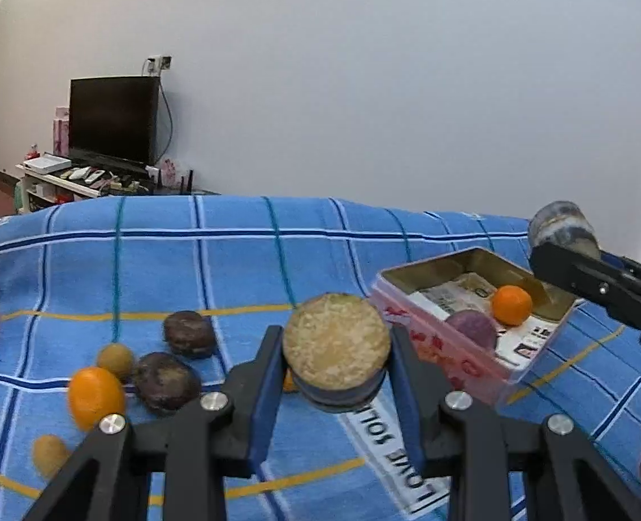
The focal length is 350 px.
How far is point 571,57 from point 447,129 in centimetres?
64.1

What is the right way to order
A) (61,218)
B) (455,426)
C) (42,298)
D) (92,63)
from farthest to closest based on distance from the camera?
(92,63)
(61,218)
(42,298)
(455,426)

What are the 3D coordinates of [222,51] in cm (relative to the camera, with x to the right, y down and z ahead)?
(-46.3, -95.9, 134.2)

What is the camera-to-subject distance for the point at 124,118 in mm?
1460

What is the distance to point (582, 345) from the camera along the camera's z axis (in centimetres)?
30.8

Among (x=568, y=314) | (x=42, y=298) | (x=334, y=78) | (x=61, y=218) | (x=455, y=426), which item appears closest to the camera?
(x=455, y=426)

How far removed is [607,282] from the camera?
0.355 ft

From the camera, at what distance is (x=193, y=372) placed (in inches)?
7.89

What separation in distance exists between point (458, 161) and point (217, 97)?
1.105 meters

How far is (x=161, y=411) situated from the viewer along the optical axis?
16.8 centimetres

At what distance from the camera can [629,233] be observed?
1063mm

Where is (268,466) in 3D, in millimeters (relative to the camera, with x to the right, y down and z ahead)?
(-30, 114, 166)

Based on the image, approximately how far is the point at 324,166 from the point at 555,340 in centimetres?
122.7

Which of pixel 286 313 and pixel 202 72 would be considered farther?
pixel 202 72

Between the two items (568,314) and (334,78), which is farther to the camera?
(334,78)

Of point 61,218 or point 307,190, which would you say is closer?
point 61,218

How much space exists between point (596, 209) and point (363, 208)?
1.304 meters

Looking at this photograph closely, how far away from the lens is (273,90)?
1353 millimetres

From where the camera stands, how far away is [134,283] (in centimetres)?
26.6

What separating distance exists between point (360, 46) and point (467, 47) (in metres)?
0.427

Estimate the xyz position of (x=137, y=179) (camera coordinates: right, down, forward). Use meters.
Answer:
(-0.893, -0.381, 1.477)

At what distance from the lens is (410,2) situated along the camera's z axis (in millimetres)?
1051

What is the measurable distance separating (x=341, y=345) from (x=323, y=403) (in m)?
0.022
